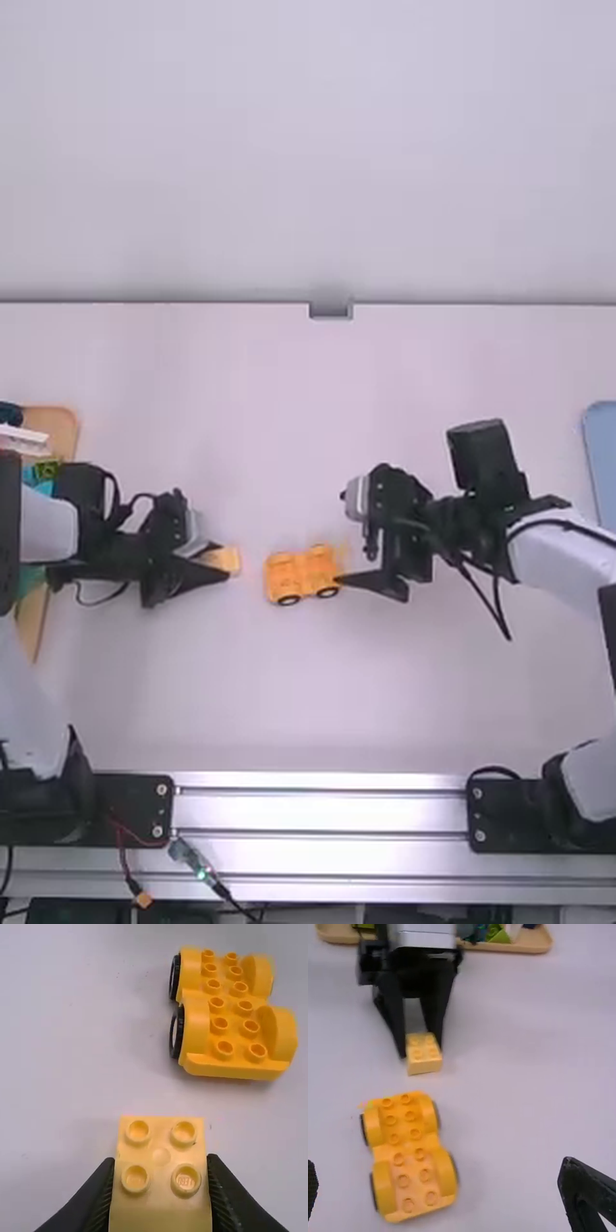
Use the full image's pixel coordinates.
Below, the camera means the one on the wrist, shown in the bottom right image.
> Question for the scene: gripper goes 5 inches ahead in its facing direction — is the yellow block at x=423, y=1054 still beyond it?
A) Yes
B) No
A) Yes
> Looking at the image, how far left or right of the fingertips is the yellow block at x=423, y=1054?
0.5 inches left
